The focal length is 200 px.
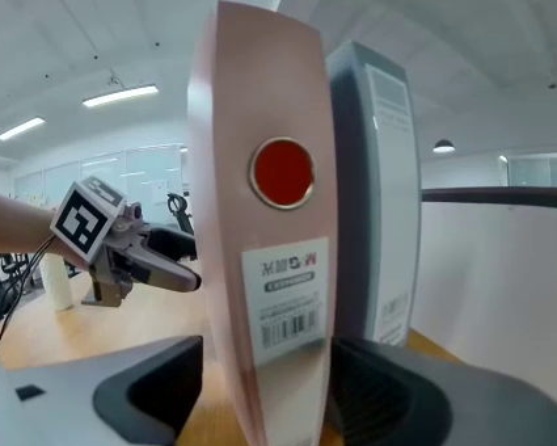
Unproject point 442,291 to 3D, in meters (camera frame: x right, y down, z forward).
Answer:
(0.262, 0.104, 0.254)

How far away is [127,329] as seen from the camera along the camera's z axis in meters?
0.305

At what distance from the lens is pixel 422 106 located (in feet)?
13.374

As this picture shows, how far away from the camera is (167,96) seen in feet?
10.887

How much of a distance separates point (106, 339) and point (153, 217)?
152.87 inches

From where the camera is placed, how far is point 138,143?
3.306 m

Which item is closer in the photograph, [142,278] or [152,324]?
[142,278]

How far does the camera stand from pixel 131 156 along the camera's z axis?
10.834 ft

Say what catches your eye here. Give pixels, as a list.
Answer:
- blue-grey box (375,169)
- pink box (270,235)

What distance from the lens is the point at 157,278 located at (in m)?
0.187

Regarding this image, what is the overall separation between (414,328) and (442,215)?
8.10 inches

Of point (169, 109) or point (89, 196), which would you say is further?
point (169, 109)

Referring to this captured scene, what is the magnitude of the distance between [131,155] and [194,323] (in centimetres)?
435.8

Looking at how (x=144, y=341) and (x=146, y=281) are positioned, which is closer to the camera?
(x=146, y=281)

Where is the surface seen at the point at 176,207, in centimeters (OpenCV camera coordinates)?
(-82.3, -13.1, 147.1)

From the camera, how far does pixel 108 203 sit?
0.572ft

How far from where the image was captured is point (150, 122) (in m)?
3.333

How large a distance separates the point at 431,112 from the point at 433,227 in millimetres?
6280
